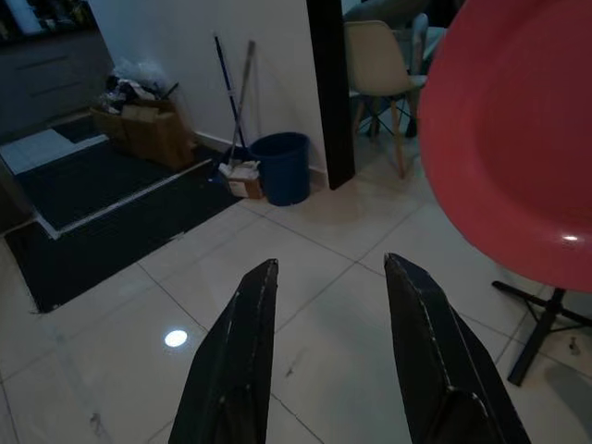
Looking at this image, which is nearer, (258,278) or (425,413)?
(425,413)

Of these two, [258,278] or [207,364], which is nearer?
[207,364]

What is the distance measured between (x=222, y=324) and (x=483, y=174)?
0.759 ft

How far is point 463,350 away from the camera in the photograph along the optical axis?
0.07m

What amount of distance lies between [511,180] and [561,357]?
1011 millimetres

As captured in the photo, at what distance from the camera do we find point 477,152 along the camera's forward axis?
263 mm

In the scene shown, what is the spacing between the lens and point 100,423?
103.8 centimetres

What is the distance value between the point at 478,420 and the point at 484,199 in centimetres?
21.5

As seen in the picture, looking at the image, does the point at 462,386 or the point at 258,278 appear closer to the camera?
the point at 462,386

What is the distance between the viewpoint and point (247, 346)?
75mm

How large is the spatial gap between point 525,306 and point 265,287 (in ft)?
4.06

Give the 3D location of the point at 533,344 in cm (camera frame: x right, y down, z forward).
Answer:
(61.4, 32.1, 100.6)

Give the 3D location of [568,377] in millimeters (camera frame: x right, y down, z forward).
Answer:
(668, 386, 953)

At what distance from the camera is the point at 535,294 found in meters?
1.13

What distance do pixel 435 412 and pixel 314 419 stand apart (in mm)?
1002

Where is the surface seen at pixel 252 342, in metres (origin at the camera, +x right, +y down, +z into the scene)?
(-0.010, 0.024, 0.076)

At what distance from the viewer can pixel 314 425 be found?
95.0cm

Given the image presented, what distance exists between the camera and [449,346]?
74mm

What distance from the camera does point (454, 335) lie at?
7.7 centimetres

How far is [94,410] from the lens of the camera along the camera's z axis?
106.9 cm

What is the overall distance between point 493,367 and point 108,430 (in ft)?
3.99
